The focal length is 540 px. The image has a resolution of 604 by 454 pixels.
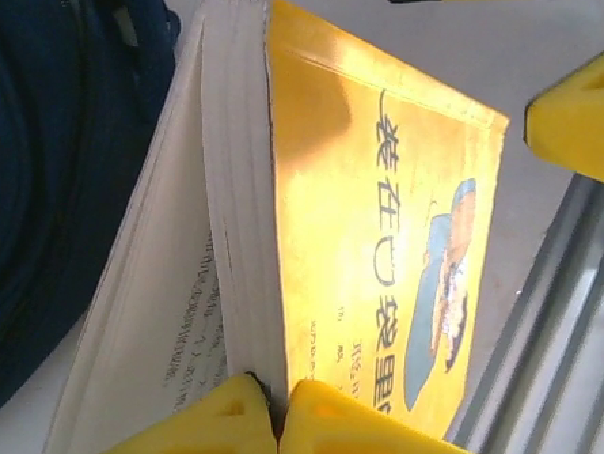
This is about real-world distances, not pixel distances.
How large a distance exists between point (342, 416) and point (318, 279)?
0.093ft

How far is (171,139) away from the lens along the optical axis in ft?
0.293

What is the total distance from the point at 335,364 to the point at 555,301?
24.2cm

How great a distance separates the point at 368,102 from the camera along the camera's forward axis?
11.3 centimetres

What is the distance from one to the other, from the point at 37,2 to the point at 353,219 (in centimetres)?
17.3

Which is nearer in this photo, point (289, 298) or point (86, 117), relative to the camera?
point (289, 298)

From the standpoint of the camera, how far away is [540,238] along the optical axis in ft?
1.034

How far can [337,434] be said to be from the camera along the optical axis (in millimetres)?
73

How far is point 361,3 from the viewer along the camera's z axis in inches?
12.15

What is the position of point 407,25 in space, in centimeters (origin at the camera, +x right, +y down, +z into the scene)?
(6.2, -11.9, 31.4)

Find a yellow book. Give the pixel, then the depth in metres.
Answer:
(382, 241), 0.128 metres

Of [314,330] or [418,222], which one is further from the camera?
[418,222]

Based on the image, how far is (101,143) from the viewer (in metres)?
0.198

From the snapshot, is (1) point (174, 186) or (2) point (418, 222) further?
(2) point (418, 222)

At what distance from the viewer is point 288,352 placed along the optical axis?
0.092 metres

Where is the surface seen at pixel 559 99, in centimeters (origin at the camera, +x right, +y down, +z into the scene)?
(5.1, -2.5, 10.6)

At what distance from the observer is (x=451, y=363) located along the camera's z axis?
0.208 meters

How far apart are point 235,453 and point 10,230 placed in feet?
0.557
